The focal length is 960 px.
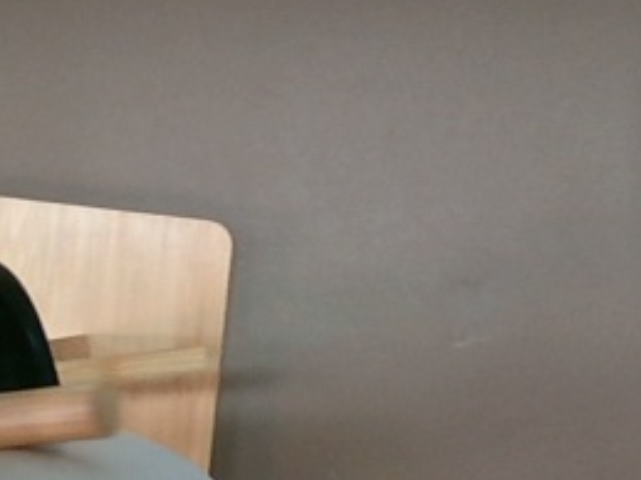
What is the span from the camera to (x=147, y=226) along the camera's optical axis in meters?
0.484

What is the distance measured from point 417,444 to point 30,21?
290 mm

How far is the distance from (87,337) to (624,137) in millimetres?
292

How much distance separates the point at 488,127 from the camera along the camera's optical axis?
1.644ft

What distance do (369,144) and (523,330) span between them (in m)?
0.124

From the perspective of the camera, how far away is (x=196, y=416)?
478 mm

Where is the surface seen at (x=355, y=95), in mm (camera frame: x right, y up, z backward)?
(17, 72, -500)

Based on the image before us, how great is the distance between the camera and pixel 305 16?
19.77 inches

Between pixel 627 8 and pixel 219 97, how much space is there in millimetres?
212

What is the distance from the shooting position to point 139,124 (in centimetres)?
49.6

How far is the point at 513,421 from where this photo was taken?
1.614ft

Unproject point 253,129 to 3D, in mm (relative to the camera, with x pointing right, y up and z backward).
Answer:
(-34, 54, -498)

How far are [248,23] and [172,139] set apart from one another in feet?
0.229

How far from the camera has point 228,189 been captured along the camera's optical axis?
1.625 ft

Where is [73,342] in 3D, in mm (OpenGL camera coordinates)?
(-120, -50, -461)

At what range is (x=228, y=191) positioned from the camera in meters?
0.495

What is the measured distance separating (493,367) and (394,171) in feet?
0.369

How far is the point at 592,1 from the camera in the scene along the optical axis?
1.664ft
